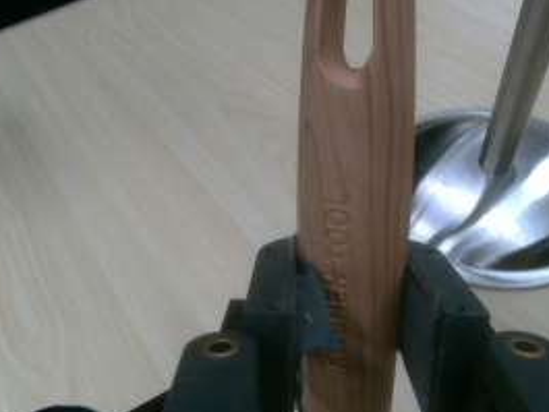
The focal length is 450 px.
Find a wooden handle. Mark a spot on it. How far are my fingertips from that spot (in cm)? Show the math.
Where the fingertips would meet: at (339, 278), depth: about 11.2 cm
Wooden handle: at (357, 100), depth: about 7.9 cm
Forward = object depth - fingertip depth = 7.9 - 11.2 = -3.3 cm
Right of the fingertips: about 0.1 cm
Down from the fingertips: about -3.4 cm
Distance = sqrt(forward^2 + right^2 + down^2) = sqrt((-3.3)^2 + 0.1^2 + (-3.4)^2) = 4.7 cm
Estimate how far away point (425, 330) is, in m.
0.080
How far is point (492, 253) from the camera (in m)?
0.242
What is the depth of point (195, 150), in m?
0.319
